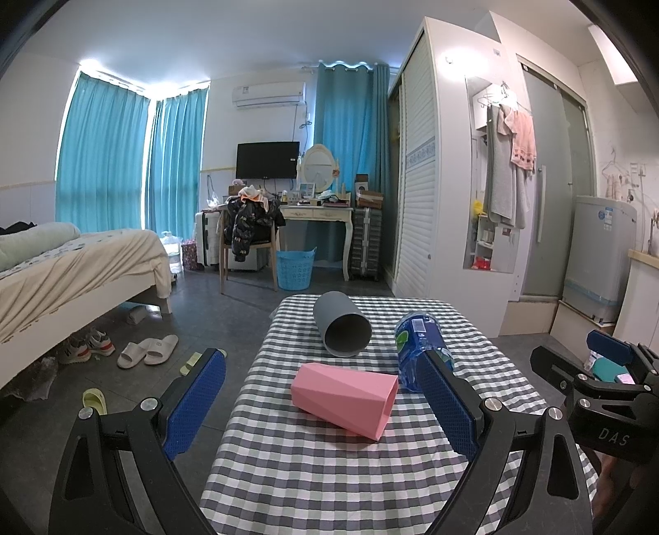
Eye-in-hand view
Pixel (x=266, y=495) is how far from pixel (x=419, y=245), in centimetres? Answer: 159.0
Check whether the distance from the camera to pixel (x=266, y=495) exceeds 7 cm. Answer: yes
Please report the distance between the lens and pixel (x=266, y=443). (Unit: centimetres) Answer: 20.3
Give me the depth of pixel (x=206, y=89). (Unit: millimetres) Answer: 2457
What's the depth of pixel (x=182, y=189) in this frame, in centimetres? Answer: 289.2
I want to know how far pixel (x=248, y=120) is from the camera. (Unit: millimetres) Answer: 2506
